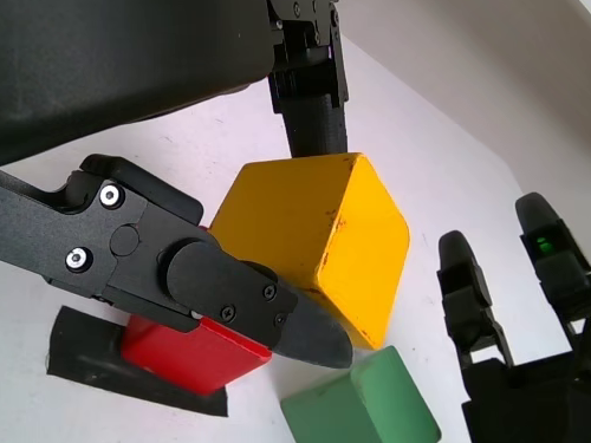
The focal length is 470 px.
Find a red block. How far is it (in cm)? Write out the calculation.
Pixel: (201, 360)
Edge pixels: (130, 321), (240, 375)
Size in the image = sqrt((240 - 130)^2 + (375 - 321)^2) = 123 px
Actual size: about 5.0 cm
Depth = focal length * actual size / size in the image = 470 * 5.0 / 123 = 19.1 cm
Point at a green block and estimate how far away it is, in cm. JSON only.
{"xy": [367, 417], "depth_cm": 20.0}
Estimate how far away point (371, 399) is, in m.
0.205
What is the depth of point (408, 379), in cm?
22.7
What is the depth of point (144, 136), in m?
0.264
